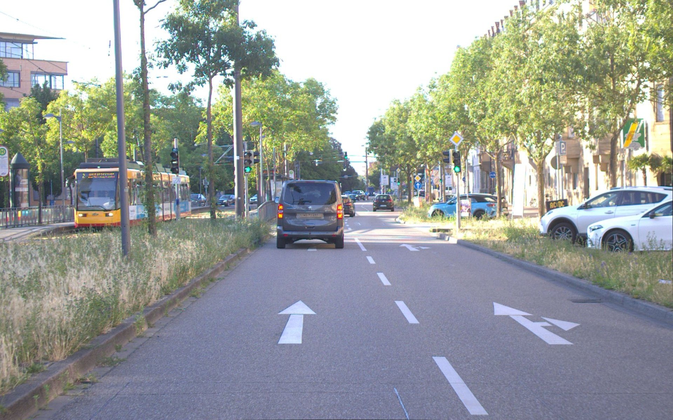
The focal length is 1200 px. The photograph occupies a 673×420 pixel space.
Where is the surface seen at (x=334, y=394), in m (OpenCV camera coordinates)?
(0.00, 1.42, 9.08)

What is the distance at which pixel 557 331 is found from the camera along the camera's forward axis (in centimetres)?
1351

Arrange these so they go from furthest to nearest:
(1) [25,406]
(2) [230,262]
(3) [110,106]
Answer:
1. (3) [110,106]
2. (2) [230,262]
3. (1) [25,406]

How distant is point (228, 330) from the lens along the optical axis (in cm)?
1330

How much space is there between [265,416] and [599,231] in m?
20.8

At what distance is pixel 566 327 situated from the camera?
13.9 metres

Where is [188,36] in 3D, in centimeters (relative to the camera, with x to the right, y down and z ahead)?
(-447, -515, 3680)

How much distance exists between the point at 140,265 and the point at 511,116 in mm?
32386

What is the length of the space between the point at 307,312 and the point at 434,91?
5993 cm

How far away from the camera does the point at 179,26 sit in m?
35.7

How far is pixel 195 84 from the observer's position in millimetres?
36775

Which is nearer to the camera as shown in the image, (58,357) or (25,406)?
(25,406)

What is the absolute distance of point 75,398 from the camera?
353 inches

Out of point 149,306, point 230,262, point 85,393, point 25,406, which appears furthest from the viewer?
point 230,262

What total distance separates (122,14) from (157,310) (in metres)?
5.53

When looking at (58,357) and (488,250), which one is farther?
(488,250)

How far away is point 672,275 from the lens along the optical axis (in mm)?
17440

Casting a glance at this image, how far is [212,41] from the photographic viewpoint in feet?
119

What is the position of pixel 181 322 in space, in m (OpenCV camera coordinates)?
(-1.78, 1.36, 14.05)

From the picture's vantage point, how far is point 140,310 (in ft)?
44.6

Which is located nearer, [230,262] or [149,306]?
[149,306]

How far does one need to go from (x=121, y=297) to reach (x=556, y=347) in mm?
4424

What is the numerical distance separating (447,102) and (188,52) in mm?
27584
